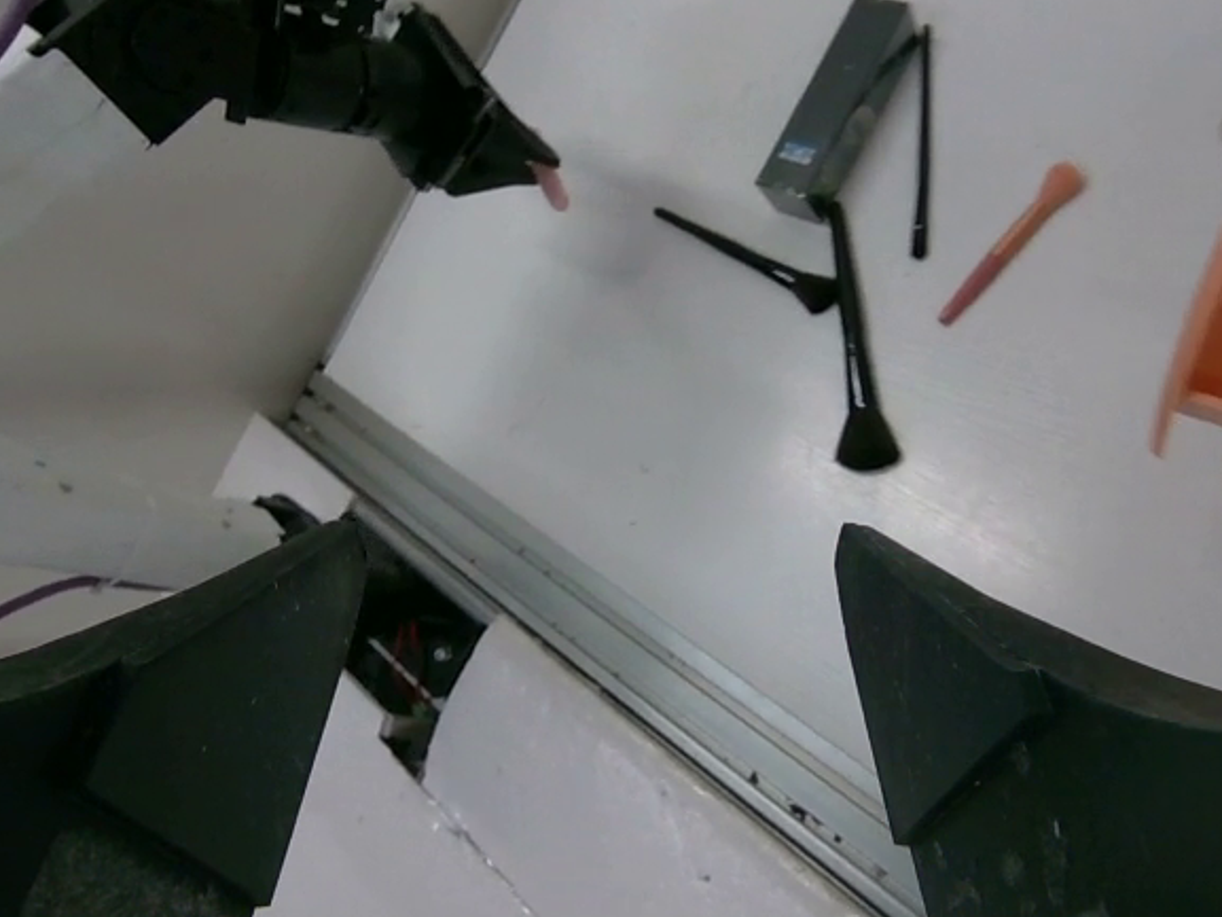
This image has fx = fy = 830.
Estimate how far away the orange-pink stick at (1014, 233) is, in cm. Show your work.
Real span ≈ 10.8 cm
Endpoints: (945, 305), (1077, 168)
Span in pixels = √((1077 − 945)² + (305 − 168)²) = 190 px
Depth = focal length × real span / span in pixels = 830 × 10.8 / 190 = 47.2 cm
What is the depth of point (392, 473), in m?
0.748
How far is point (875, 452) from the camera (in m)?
0.513
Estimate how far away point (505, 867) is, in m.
0.583
